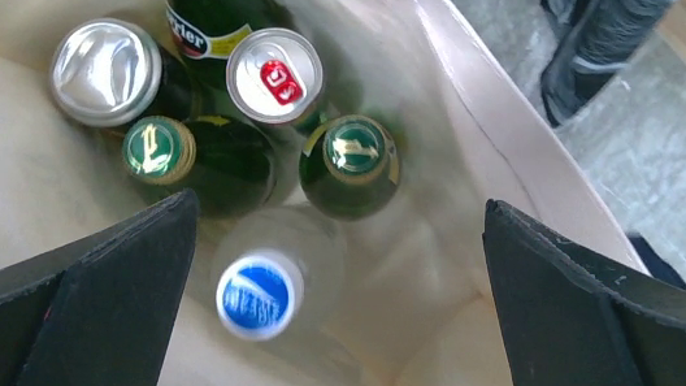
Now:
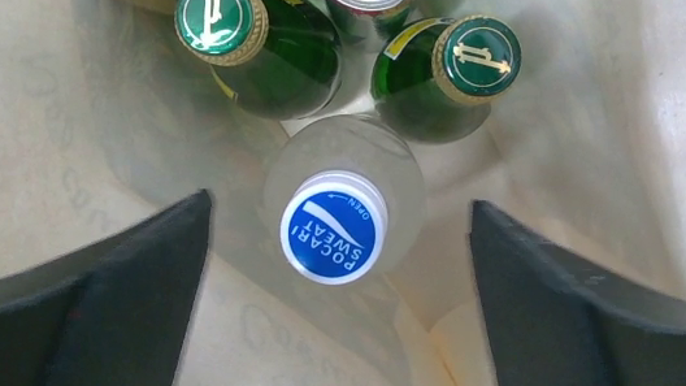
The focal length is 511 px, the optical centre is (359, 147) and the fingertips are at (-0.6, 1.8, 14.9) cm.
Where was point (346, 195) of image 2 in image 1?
[261, 266]
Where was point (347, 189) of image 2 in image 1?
[263, 261]
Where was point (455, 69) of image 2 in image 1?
[338, 159]
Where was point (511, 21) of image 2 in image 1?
[393, 112]
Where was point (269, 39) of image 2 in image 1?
[199, 157]
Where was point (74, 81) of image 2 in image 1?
[47, 209]
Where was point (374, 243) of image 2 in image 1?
[288, 301]
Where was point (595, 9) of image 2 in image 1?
[435, 104]
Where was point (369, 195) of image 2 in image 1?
[282, 264]
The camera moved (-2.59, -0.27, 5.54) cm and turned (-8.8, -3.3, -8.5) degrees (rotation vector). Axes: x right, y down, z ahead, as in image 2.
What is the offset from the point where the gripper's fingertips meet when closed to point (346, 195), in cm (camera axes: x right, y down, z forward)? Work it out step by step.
Match in image 1: (261, 266)
Lens distortion: small
Without the rotation = (261, 266) rotated by (8.8, 3.3, 8.5) degrees = (283, 172)
Parallax in x = 283 - 346 = -63 px
Pixels from centre = 283 - 359 = -76 px
Depth = (focal length · move right - pixels from centre · move ahead) / parallax = (511 · (-2.59) - (-76) · 5.54) / (-63) = (-1323.49 - (-421.04)) / (-63) = -902.45 / (-63) = 14.3 cm
Right of the camera = (x - centre x) · depth / focal length = (346 - 359) · 14.3 / 511 = -0.4 cm
Down from the camera = (y - centre y) · depth / focal length = (195 - 147) · 14.3 / 511 = 1.3 cm
From the fingertips = (right, down, depth) - fingertips = (-0.4, 1.3, 14.3) - (-0.6, 1.8, 14.9) = (0.2, -0.5, -0.6) cm
If I closed now, would that point be between the fingertips? yes
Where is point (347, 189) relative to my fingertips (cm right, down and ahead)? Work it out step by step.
Match in image 1: (263, 261)
Lens distortion: small
Without the rotation = (263, 261) rotated by (8.8, 3.3, 8.5) degrees = (285, 168)
Parallax in x = 285 - 347 = -62 px
Pixels from centre = 285 - 359 = -74 px
Depth = (focal length · move right - pixels from centre · move ahead) / parallax = (511 · (-2.59) - (-74) · 5.54) / (-62) = (-1323.49 - (-409.96)) / (-62) = -913.53 / (-62) = 14.7 cm
Right of the camera = (x - centre x) · depth / focal length = (347 - 359) · 14.7 / 511 = -0.3 cm
Down from the camera = (y - centre y) · depth / focal length = (189 - 147) · 14.7 / 511 = 1.2 cm
From the fingertips = (right, down, depth) - fingertips = (-0.3, 1.2, 14.7) - (-0.6, 1.8, 14.9) = (0.3, -0.6, -0.2) cm
If I closed now, would that point be between the fingertips? yes
